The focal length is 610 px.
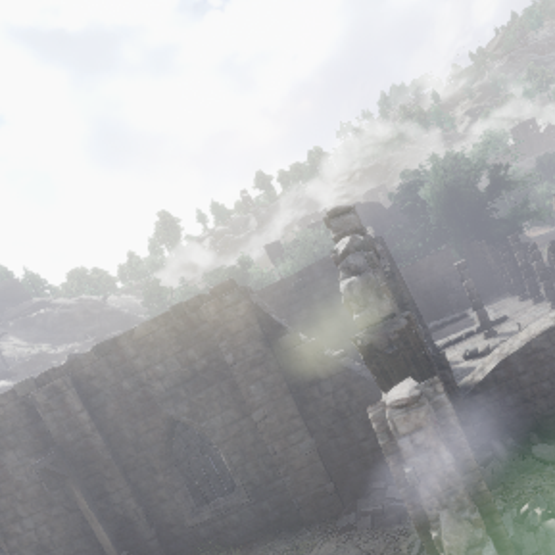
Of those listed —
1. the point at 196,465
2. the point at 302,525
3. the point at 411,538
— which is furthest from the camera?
the point at 196,465

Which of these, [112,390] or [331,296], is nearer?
[112,390]

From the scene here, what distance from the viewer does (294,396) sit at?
17.6m

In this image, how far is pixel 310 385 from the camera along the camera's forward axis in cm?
1754

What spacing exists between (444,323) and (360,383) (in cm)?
2381

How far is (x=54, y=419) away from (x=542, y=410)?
1402 cm

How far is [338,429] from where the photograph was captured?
686 inches

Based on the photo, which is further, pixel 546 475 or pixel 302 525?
pixel 302 525

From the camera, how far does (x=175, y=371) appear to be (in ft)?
59.6

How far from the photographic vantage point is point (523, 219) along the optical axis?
44.6m

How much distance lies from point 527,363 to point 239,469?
29.4 ft

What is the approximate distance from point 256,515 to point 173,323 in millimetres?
6166

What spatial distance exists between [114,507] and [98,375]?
3.96 m

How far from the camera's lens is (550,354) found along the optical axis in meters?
16.3

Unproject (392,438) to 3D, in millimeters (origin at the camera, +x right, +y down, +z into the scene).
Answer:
(1464, 2066, 7470)

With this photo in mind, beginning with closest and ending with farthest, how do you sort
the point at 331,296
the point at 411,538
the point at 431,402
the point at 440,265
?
1. the point at 431,402
2. the point at 411,538
3. the point at 331,296
4. the point at 440,265

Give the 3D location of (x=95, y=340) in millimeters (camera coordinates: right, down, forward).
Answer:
(-16142, 6356, 59420)

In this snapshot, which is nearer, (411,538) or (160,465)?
(411,538)

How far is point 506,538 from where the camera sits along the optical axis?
6912 millimetres

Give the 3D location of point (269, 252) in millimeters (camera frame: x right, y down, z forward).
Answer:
(-369, -1966, 63274)

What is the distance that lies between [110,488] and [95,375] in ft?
11.0

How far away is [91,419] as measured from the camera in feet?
60.2

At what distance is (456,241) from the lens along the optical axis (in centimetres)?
4439
